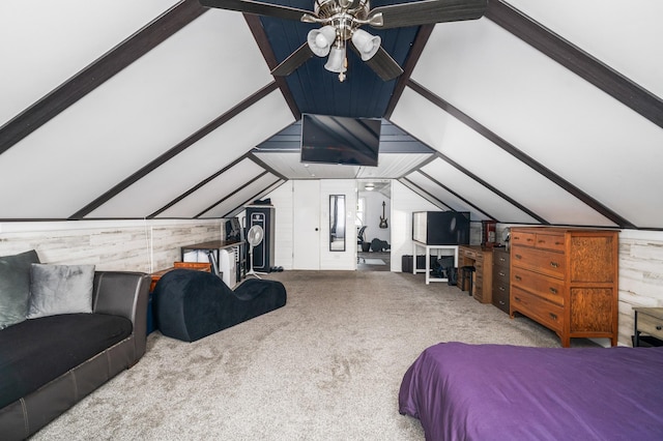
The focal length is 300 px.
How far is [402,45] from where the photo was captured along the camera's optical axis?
2.51 m

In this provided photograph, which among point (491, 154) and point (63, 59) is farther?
point (491, 154)

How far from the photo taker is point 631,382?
149 cm

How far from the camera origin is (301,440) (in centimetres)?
185

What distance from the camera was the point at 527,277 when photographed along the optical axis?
3824 mm

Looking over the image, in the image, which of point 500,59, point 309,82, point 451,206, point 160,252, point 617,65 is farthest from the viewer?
point 451,206

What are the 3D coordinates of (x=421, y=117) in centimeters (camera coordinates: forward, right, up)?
(368, 110, 126)

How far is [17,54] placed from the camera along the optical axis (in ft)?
5.17

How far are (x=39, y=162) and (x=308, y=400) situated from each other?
275 centimetres

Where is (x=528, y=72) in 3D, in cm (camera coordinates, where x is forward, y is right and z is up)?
(211, 139, 104)

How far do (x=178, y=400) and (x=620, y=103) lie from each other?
11.9 ft

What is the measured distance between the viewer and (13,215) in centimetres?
265

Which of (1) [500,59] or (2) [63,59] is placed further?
(1) [500,59]

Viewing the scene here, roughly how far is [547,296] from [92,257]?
527 centimetres

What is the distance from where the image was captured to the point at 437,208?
25.0 ft

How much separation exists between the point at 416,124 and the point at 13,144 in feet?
12.6

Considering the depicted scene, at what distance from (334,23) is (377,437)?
2.49 meters

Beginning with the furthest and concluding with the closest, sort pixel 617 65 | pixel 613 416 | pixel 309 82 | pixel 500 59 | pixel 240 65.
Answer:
pixel 309 82, pixel 240 65, pixel 500 59, pixel 617 65, pixel 613 416

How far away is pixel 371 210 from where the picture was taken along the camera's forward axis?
490 inches

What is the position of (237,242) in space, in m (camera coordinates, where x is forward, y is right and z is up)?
(6.65, -2.08, -0.49)

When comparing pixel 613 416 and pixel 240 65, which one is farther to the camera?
pixel 240 65

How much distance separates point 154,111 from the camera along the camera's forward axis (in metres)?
2.57

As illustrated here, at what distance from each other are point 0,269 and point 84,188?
937 mm
